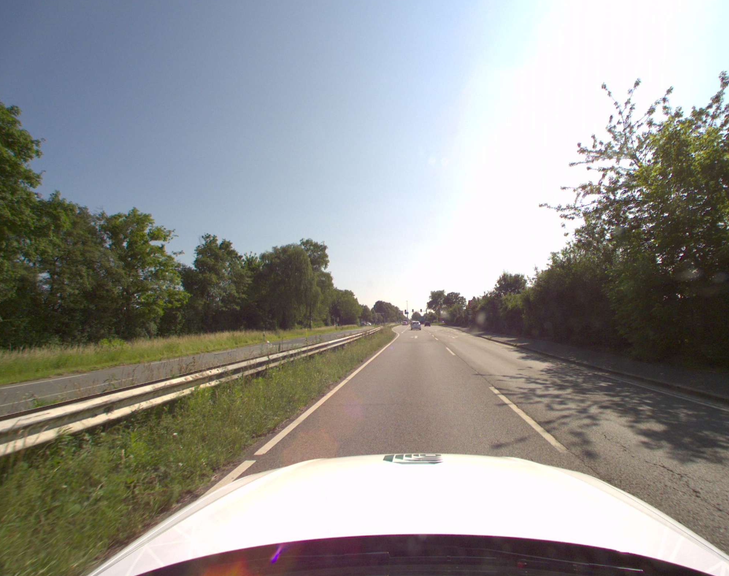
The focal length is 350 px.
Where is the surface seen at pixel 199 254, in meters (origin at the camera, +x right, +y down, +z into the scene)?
(-19.94, -3.86, 47.44)

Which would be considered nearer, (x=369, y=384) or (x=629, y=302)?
(x=369, y=384)

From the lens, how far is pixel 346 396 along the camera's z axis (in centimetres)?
737

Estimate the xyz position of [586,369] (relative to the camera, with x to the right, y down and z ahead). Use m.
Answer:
(7.20, 2.60, 10.45)

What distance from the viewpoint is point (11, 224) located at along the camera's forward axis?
611 inches

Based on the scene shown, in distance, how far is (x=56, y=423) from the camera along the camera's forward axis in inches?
146

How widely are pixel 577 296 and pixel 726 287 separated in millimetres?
8757

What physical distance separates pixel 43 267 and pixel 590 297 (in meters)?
34.7

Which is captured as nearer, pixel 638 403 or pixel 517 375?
pixel 638 403

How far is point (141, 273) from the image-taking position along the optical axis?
35.6 meters

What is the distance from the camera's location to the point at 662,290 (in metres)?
9.68

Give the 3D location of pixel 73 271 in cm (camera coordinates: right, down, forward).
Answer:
(-1978, -96, 2743)

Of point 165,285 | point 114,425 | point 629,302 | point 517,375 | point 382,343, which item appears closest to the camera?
point 114,425

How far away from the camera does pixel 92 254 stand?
29329mm

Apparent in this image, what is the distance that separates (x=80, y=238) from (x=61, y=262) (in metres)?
2.45

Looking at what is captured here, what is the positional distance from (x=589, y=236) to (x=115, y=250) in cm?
3891

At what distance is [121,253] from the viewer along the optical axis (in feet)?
107

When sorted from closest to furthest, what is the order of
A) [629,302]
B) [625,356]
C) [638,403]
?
[638,403], [629,302], [625,356]

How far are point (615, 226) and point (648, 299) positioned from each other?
4092 millimetres

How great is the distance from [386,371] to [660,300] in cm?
954

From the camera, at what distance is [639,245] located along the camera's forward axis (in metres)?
12.1

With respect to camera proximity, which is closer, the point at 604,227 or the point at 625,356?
the point at 625,356

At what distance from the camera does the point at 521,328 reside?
28770mm
